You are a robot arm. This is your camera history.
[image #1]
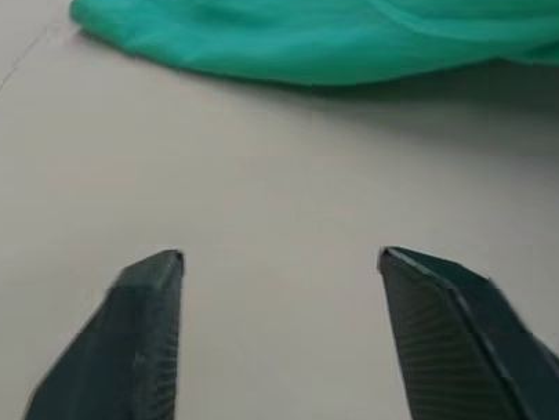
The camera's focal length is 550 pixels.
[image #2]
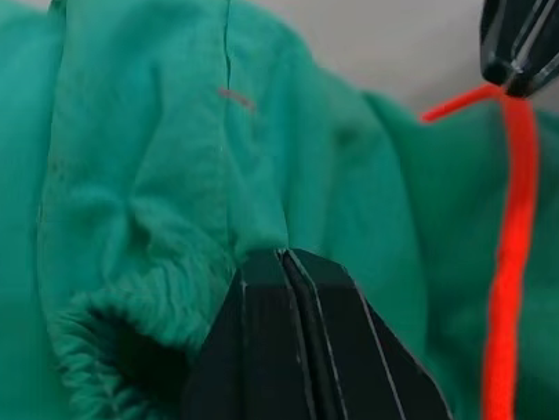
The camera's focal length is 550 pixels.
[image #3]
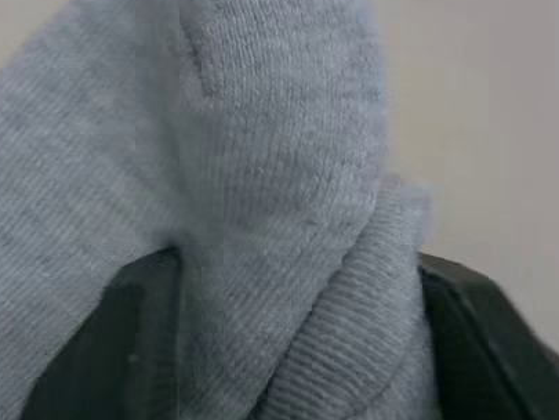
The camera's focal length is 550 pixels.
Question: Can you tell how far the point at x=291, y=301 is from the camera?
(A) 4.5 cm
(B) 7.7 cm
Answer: B

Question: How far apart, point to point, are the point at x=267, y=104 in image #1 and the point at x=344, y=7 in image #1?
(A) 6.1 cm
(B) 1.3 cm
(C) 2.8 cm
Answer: A

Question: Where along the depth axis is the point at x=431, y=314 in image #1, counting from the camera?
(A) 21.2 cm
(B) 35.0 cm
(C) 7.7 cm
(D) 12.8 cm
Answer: C

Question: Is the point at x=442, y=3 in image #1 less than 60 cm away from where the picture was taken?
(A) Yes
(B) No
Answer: A

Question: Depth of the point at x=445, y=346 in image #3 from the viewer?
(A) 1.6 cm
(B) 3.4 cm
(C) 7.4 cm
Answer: C

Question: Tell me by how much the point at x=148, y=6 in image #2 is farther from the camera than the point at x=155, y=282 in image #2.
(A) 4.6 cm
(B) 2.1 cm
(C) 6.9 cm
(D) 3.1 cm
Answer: A

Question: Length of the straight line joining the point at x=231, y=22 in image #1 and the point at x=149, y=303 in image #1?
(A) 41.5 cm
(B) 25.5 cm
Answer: B

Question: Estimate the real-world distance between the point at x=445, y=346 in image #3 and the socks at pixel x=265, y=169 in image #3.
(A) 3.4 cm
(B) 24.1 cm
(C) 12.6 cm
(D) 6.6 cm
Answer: A

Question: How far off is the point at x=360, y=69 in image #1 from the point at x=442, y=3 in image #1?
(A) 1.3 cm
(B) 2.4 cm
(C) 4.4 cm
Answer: C

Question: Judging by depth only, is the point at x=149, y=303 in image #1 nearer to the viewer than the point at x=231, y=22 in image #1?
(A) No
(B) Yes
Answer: B

